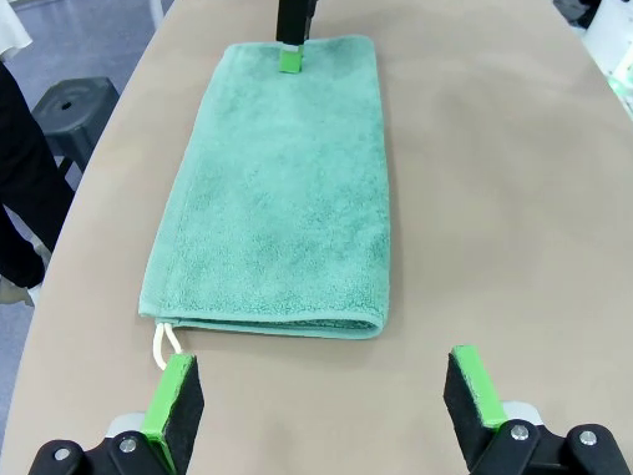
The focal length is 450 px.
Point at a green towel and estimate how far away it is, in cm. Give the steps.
Pixel: (279, 193)
Opposite edges: (172, 188), (389, 188)
Span in pixels = 389 - 172 = 217 px
True span ≈ 18.2 cm
Depth = focal length * true span / span in pixels = 450 * 18.2 / 217 = 37.7 cm
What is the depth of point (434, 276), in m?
0.326
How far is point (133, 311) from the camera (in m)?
0.308
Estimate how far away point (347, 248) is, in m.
0.333
